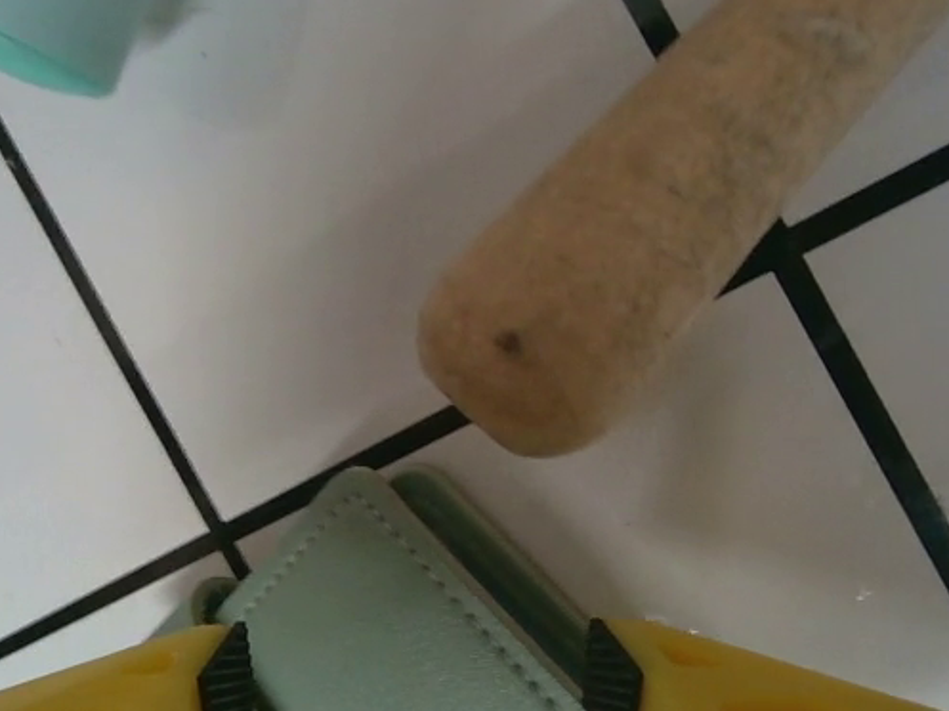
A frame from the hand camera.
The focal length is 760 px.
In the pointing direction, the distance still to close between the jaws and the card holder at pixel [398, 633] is 2.3 cm.
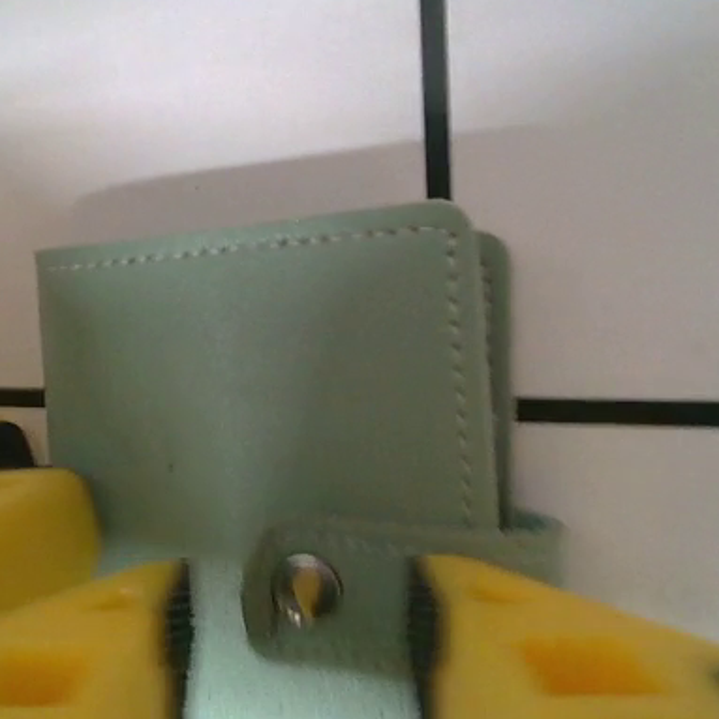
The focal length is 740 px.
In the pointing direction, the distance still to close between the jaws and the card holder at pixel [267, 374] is 2.3 cm.
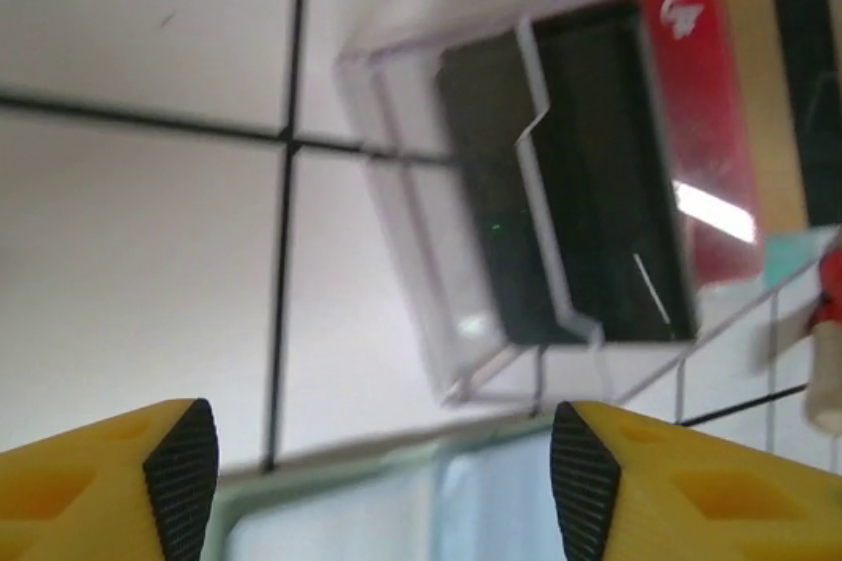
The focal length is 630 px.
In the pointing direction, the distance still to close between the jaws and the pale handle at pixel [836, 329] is 20.8 cm.
